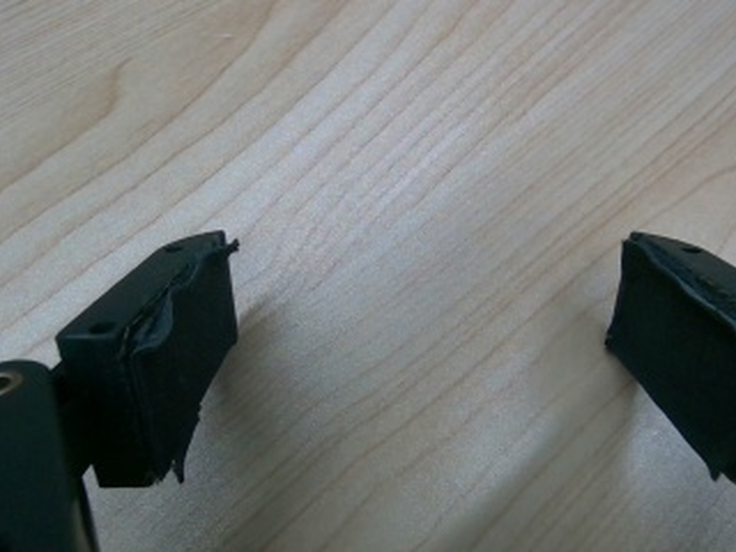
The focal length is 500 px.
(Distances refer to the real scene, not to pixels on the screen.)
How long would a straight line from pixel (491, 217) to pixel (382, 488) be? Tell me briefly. Roughly 2.4 inches in a straight line.
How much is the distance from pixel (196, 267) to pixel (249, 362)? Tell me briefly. My estimate is 1.0 inches.
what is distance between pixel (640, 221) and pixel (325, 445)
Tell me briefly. The distance is about 3.3 inches.
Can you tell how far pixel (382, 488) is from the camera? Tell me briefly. Pixel (382, 488) sits about 3.5 inches away.
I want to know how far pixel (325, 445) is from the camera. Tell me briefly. About 3.7 inches from the camera.
